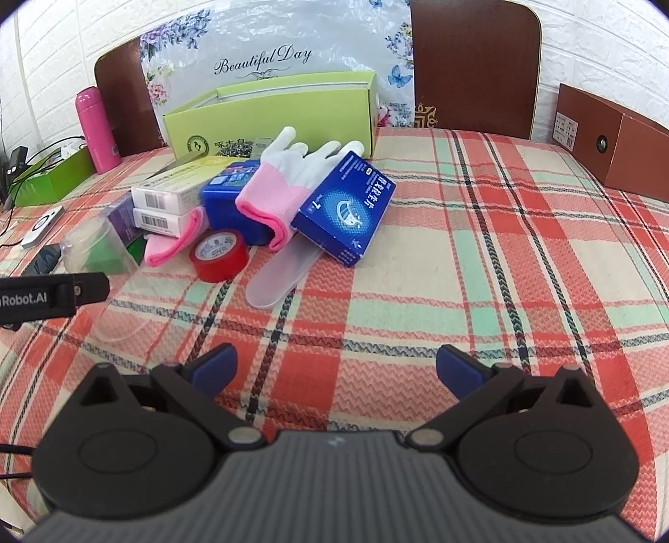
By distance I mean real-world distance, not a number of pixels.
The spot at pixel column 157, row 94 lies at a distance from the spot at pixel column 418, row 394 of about 63.5 cm.
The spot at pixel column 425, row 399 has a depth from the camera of 15.4 cm.
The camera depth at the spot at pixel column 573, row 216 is 26.2 cm.
